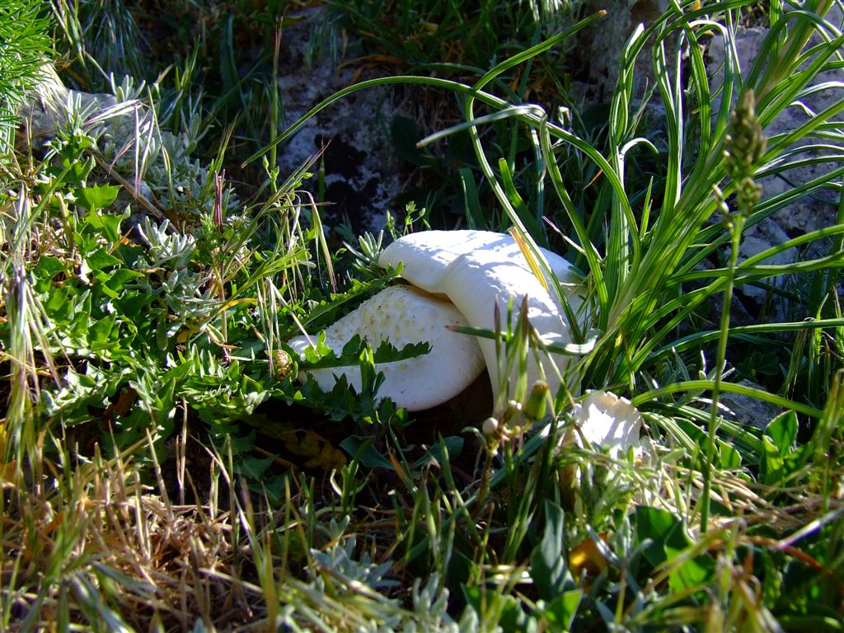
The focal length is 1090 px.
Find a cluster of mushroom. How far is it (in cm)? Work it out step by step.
Location: (456, 302)
Opposite edges: (288, 342), (577, 302)
Size in pixels = sqrt((577 - 288)^2 + (342 - 302)^2) = 292 px
Real size ≈ 14.6 cm
Depth = focal length * real size / size in pixels = 1090 * 14.6 / 292 = 54.5 cm
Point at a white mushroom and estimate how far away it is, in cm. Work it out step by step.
Location: (488, 286)
Opposite edges: (407, 236), (569, 339)
Size in pixels = sqrt((569 - 407)^2 + (339 - 236)^2) = 192 px
Real size ≈ 9.5 cm
Depth = focal length * real size / size in pixels = 1090 * 9.5 / 192 = 53.9 cm
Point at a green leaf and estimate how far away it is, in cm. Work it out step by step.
Location: (551, 557)
Opposite edges: (549, 600), (553, 503)
Size in pixels = sqrt((553 - 549)^2 + (600 - 503)^2) = 97 px
Real size ≈ 3.8 cm
Depth = focal length * real size / size in pixels = 1090 * 3.8 / 97 = 42.7 cm
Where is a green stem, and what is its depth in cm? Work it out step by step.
Location: (721, 363)
Opposite edges: (703, 531), (741, 209)
Size in pixels = sqrt((741 - 703)^2 + (531 - 209)^2) = 324 px
Real size ≈ 12.4 cm
Depth = focal length * real size / size in pixels = 1090 * 12.4 / 324 = 41.7 cm
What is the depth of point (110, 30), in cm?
75.3
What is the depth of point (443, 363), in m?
0.545
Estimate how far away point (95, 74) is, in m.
0.757
